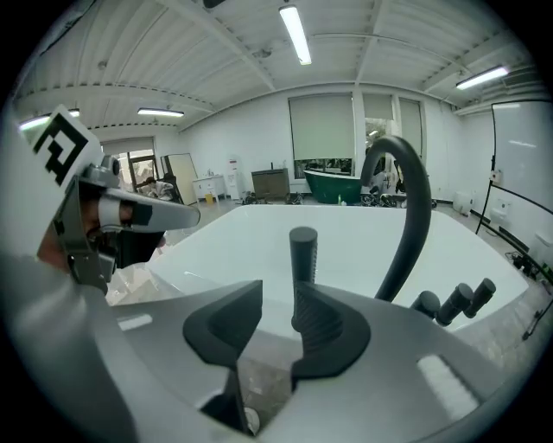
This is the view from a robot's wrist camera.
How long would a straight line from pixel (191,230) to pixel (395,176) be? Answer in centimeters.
Around 437.4 centimeters
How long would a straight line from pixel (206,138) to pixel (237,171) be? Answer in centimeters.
Around 163.1 centimeters
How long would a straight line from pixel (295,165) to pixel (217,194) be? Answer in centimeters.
Around 234.5 centimeters
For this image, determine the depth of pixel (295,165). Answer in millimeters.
Around 3146 millimeters
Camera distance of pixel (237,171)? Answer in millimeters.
Around 3352 millimeters
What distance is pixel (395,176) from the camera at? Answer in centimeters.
Around 235.1 centimeters
